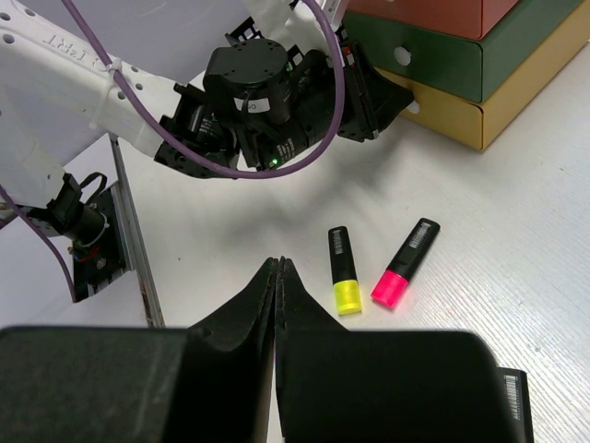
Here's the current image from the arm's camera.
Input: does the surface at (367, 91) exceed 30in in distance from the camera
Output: no
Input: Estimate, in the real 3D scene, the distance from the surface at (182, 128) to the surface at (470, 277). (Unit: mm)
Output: Roughly 315mm in a straight line.
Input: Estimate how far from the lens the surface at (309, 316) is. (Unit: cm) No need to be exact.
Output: Around 9cm.
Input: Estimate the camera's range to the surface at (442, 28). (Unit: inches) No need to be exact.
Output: 13in, roughly.
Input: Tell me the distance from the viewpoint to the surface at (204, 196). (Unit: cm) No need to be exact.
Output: Approximately 58cm.
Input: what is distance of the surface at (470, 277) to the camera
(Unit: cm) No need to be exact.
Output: It's about 36cm away.
